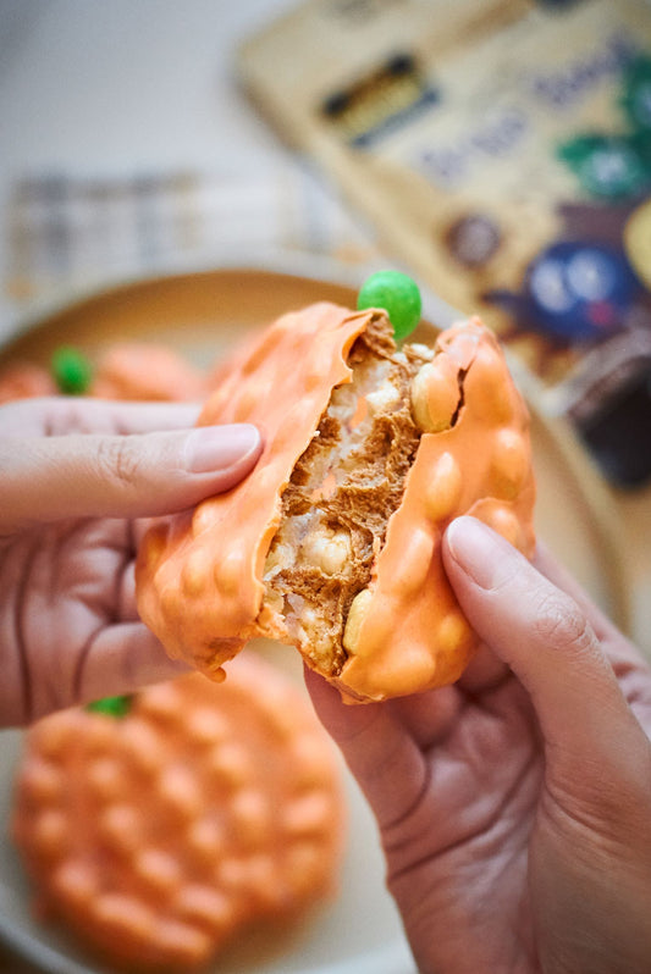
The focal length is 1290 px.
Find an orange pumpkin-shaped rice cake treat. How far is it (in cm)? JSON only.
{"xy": [346, 504], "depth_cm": 23.8}
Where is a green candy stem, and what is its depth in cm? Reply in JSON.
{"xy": [393, 299], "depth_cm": 24.8}
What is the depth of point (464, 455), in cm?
24.0
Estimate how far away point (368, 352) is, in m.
0.243
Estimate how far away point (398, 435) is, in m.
0.239
